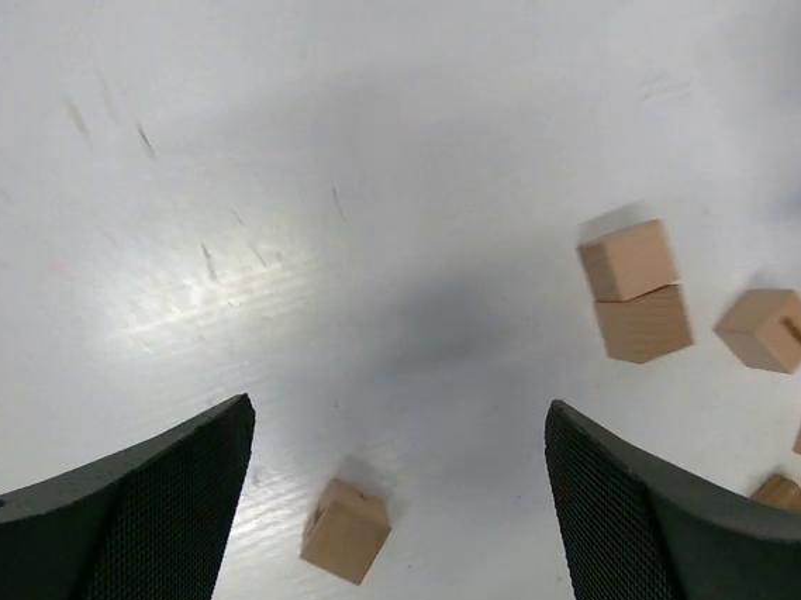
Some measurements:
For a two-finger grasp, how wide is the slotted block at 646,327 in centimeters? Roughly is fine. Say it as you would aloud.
four centimetres
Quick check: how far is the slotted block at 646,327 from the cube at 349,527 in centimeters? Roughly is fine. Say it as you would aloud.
sixteen centimetres
